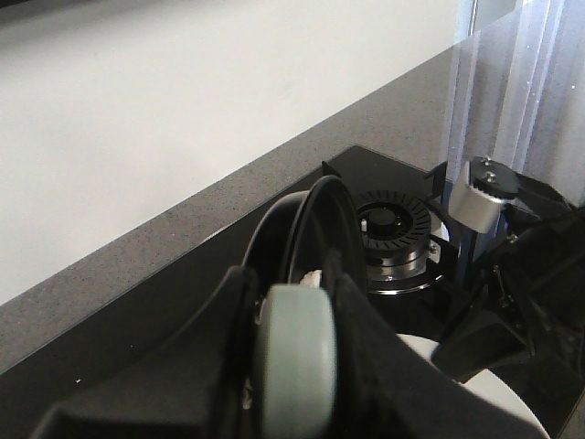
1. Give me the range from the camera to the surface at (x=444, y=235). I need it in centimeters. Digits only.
53.7
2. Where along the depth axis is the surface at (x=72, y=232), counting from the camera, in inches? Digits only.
22.1
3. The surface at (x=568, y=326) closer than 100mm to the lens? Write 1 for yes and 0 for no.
0
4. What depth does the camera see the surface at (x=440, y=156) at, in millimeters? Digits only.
703
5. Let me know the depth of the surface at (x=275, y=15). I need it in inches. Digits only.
25.7
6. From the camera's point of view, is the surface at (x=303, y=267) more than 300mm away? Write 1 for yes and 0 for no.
0
